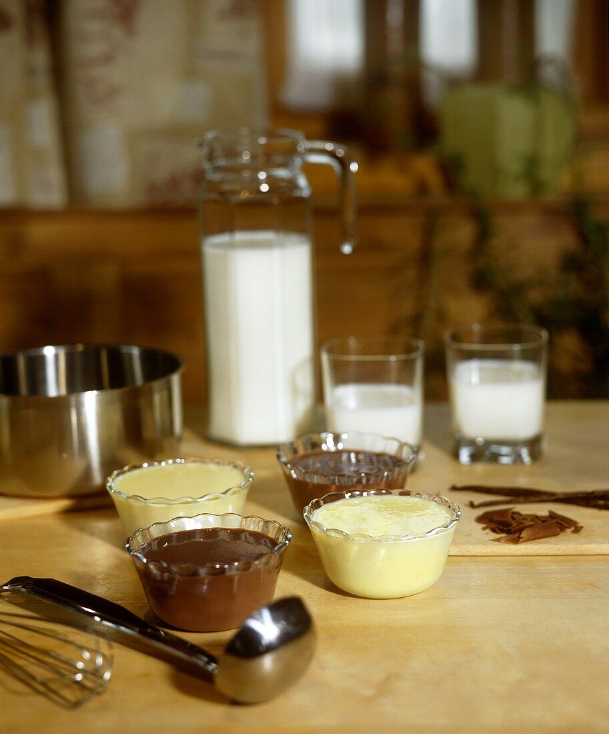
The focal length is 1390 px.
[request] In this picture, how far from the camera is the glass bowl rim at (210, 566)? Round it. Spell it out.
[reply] thirty-four inches
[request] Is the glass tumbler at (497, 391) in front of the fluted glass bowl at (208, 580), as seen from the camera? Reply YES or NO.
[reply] NO
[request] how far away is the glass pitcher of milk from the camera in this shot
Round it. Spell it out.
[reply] forty-six inches
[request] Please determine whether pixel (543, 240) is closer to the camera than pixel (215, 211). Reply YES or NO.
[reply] NO
